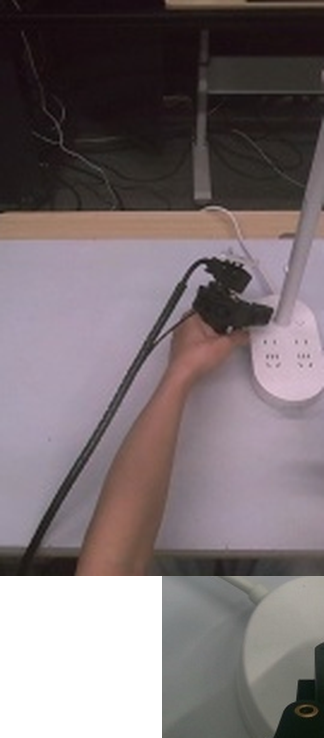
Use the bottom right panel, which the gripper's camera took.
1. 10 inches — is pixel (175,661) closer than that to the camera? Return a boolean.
True
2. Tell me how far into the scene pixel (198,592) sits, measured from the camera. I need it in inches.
Depth: 6.4 inches.
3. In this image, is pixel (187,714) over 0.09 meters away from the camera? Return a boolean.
True
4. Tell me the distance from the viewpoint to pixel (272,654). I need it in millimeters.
Depth: 114 millimeters.
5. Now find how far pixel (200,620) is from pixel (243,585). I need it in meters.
Just about 0.028 meters.
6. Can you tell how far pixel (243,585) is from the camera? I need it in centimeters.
That's 14.7 centimeters.
